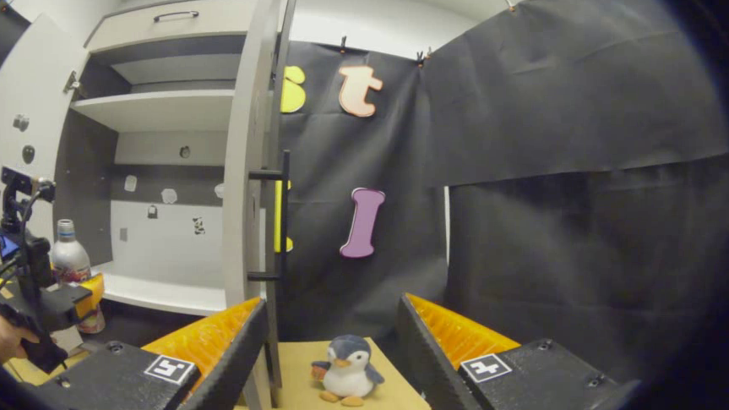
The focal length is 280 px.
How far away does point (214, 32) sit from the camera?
1.308 ft

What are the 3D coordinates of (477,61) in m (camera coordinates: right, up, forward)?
(0.422, 0.558, 0.760)

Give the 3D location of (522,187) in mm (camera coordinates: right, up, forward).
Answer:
(479, 52, 707)

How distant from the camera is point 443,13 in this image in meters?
1.547

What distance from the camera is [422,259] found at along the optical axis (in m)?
1.078

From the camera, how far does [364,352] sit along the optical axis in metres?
0.509

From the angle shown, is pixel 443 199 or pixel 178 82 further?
pixel 443 199

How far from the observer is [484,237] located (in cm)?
82.9

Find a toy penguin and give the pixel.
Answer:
(346, 370)

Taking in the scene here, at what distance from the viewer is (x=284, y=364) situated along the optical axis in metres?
0.676

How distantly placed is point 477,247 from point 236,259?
84.5 centimetres

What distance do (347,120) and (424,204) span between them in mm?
490

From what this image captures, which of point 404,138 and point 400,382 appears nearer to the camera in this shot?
point 400,382

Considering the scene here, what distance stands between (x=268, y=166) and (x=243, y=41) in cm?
36.4

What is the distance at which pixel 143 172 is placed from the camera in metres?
0.534

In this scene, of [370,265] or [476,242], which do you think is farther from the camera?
[370,265]

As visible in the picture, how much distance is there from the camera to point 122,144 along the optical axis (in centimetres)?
50.1

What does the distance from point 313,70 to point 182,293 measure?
3.370ft
